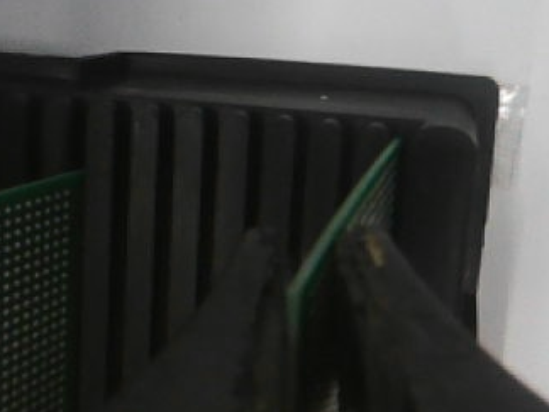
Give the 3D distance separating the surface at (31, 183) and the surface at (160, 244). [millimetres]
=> ~29 mm
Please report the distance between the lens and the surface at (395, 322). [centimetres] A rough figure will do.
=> ~9 cm
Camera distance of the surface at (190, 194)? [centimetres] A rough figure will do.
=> ~17 cm
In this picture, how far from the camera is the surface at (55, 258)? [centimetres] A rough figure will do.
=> ~18 cm
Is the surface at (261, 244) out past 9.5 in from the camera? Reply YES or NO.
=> NO
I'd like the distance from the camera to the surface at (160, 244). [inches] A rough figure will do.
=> ~7 in
